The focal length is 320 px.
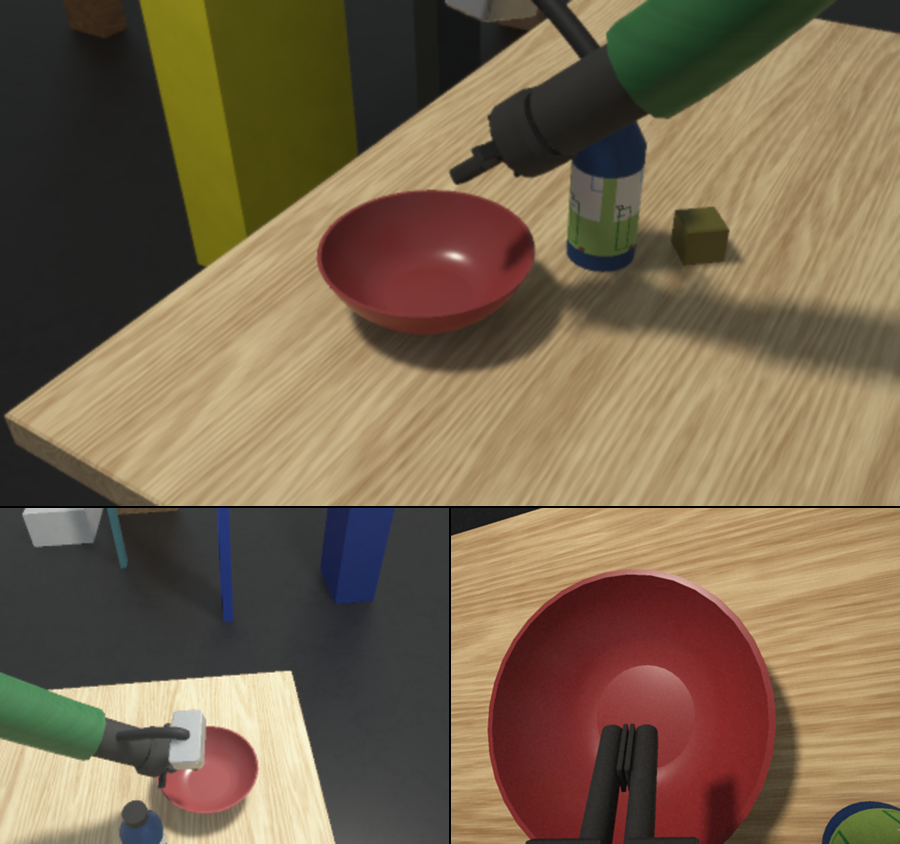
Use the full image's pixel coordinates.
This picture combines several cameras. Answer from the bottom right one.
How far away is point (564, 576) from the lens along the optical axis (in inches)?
9.34

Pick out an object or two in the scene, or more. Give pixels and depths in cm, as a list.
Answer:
- bowl (637, 677): 20.7 cm

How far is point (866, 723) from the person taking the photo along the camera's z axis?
6.85 inches

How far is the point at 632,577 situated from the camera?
0.566ft

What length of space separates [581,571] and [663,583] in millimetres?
94

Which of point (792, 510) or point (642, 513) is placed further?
point (642, 513)

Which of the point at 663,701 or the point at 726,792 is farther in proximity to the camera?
the point at 663,701

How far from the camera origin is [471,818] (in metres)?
0.229

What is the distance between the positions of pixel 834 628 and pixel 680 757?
11.7 centimetres

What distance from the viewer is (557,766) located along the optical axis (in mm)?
196

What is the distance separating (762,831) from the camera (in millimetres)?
180

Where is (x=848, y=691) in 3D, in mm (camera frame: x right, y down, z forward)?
(96, 9, 178)

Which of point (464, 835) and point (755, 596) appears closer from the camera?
point (755, 596)

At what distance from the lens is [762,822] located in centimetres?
18.0

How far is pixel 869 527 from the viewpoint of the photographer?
0.188 m

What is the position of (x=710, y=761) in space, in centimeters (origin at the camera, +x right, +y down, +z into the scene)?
(2.0, 4.8, 18.1)

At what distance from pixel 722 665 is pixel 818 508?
4.57 inches

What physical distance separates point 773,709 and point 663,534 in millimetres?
147
